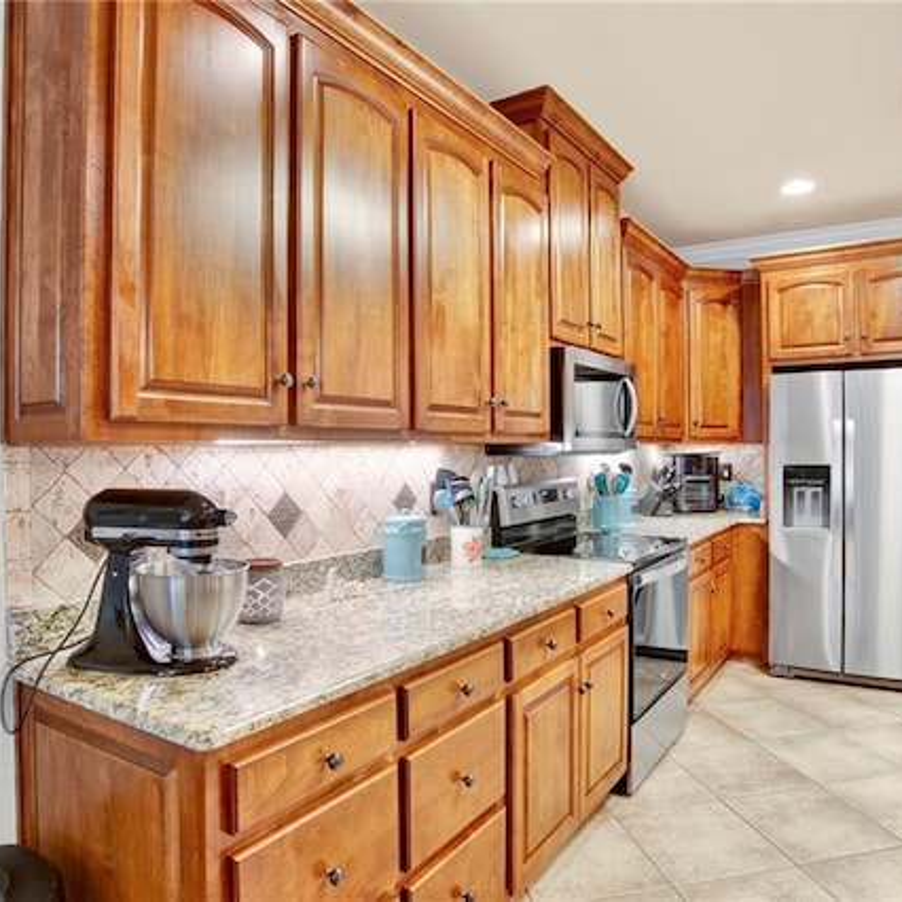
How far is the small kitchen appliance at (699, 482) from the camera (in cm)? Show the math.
Edge pixels: (697, 452), (697, 512)
Real span ~ 37.6 cm
Apparent span = 512 - 452 = 60 px
Focal length ~ 690 px
Distance from the camera = focal length * real span / apparent span = 690 * 37.6 / 60 = 432.4 cm
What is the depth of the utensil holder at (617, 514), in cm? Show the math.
Edge pixels: (591, 513), (635, 513)
Real span ~ 22.0 cm
Apparent span = 635 - 591 = 44 px
Distance from the camera = focal length * real span / apparent span = 690 * 22.0 / 44 = 345.0 cm
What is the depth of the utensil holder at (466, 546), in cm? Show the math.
Edge pixels: (466, 525), (466, 566)
Real span ~ 13.5 cm
Apparent span = 566 - 525 = 41 px
Distance from the camera = focal length * real span / apparent span = 690 * 13.5 / 41 = 227.2 cm
